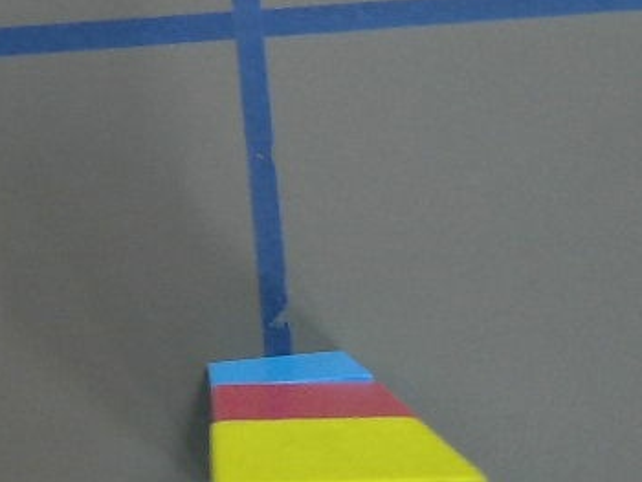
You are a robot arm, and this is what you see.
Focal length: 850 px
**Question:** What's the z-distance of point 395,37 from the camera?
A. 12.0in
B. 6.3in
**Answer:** A.

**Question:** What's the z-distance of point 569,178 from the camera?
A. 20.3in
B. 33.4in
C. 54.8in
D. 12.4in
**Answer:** D.

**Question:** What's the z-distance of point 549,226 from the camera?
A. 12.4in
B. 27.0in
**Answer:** A.

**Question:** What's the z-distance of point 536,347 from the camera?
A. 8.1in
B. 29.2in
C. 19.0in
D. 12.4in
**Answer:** D.

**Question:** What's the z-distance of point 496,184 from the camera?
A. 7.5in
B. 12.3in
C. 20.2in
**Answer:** B.

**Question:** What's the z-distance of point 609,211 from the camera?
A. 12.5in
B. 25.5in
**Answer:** A.

